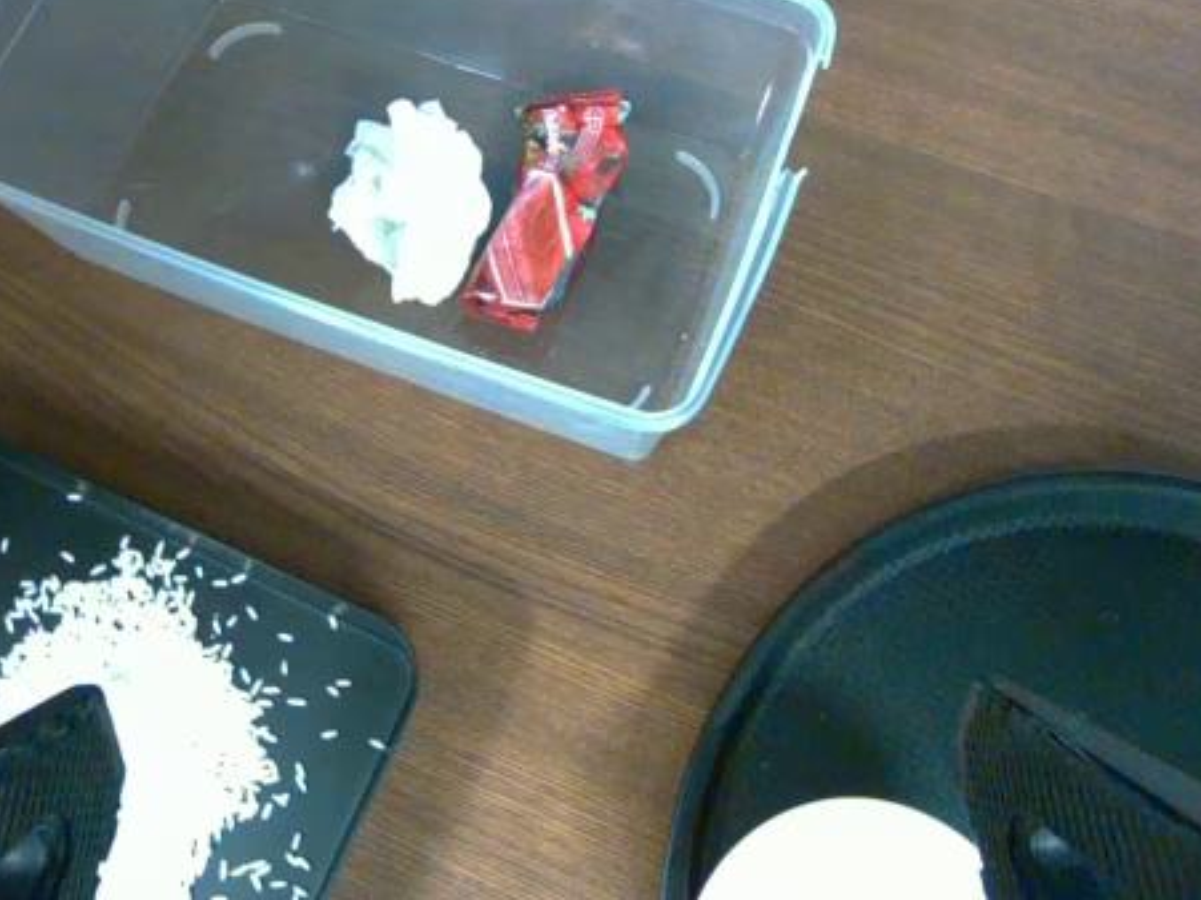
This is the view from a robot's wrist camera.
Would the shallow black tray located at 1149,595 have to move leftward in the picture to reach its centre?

Yes

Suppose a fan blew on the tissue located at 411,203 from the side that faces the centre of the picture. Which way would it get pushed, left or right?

Left

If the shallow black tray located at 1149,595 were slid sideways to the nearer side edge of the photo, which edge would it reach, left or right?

Right

